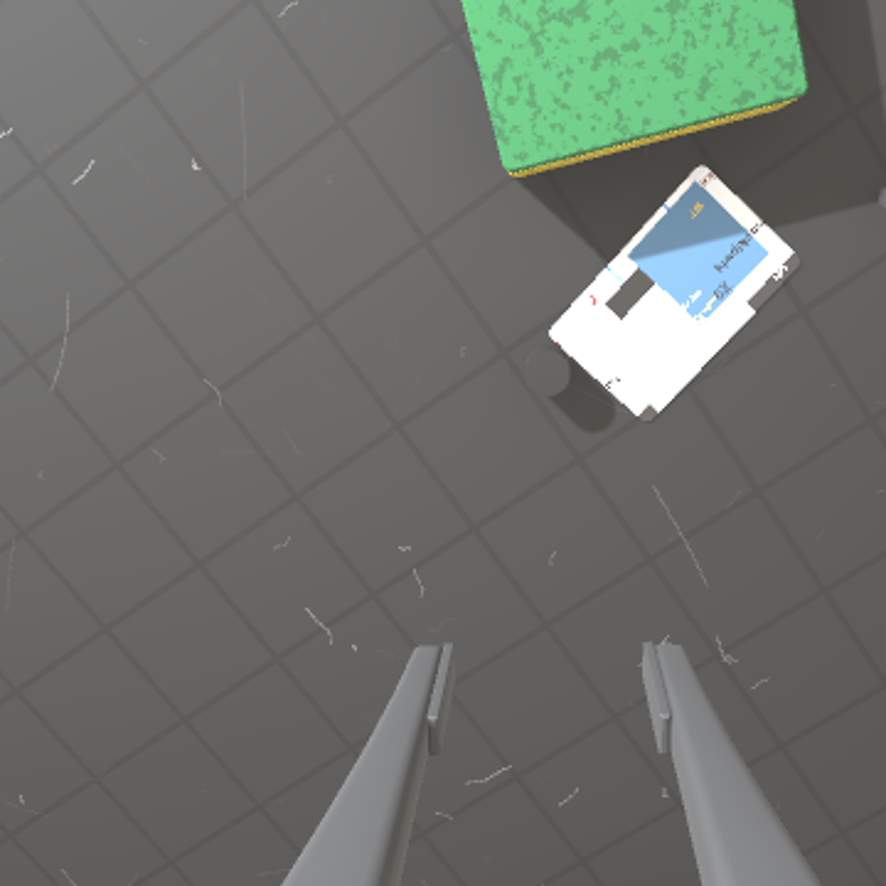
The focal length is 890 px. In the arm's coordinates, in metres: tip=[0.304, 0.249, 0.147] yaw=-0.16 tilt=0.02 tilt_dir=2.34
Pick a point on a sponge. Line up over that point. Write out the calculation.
Sponge: at (626, 72)
Where the gripper would land: (556, 413)
Gap right in the image ≈ 0.023 m
Gap up in the image ≈ 0.121 m
Image right, in the arm's axes = (cos(yaw), sin(yaw)) = (cos(-0.16), sin(-0.16)) = (0.987, -0.159)
Image up, in the arm's axes = (-sin(yaw), cos(yaw)) = (0.159, 0.987)
Move = gap right × image right + gap up × image up = 0.023 × (0.987, -0.159) + 0.121 × (0.159, 0.987) = (0.042, 0.116) m
Goal = tip + move = (0.304, 0.249) + (0.042, 0.116) = (0.346, 0.365) m
Distance to move = √(0.042² + 0.116²) = 0.123 m
Lined up already (within 0.02 m)? 0.123 ≥ 0.02, so no
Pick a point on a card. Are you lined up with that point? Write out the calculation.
Card: at (675, 294)
Where the gripper would land: (556, 413)
Gap right in the image ≈ 0.046 m
Gap up in the image ≈ 0.047 m
Image right, in the arm's axes = (cos(yaw), sin(yaw)) = (cos(-0.16), sin(-0.16)) = (0.987, -0.159)
Image up, in the arm's axes = (-sin(yaw), cos(yaw)) = (0.159, 0.987)
Move = gap right × image right + gap up × image up = 0.046 × (0.987, -0.159) + 0.047 × (0.159, 0.987) = (0.053, 0.039) m
Goal = tip + move = (0.304, 0.249) + (0.053, 0.039) = (0.357, 0.288) m
Distance to move = √(0.053² + 0.039²) = 0.066 m
Lined up (within 0.02 m)? 0.066 ≥ 0.02, so no
